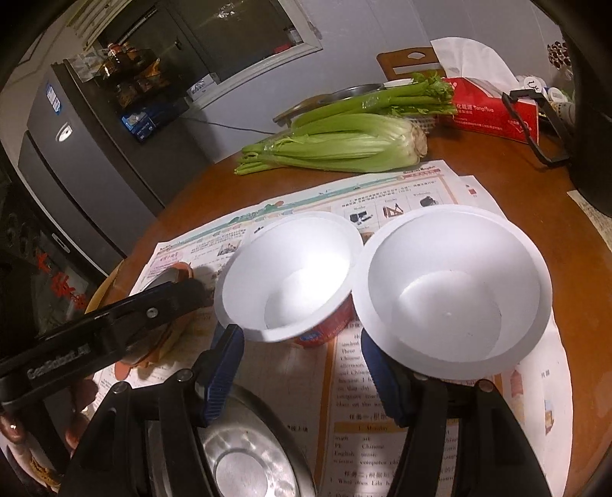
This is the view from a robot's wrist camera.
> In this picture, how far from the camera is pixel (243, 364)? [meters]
0.175 m
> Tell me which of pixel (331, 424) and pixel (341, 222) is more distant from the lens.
Pixel (341, 222)
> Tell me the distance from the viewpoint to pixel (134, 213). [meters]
0.865 m
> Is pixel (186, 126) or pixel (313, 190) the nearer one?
Pixel (313, 190)
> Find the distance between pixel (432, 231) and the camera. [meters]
0.137 m
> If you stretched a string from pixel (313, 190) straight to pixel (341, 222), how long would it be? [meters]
0.162 m
